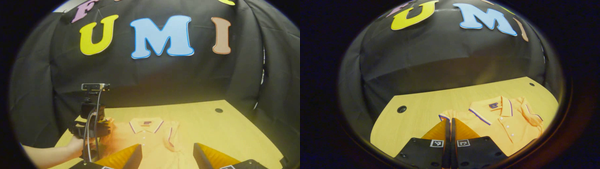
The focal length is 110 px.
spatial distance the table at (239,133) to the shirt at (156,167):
414 millimetres
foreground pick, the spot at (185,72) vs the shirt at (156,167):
The shirt at (156,167)
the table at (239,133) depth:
306 millimetres
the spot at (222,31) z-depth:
462 millimetres
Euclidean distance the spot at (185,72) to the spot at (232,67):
358 millimetres
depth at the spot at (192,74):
600 millimetres
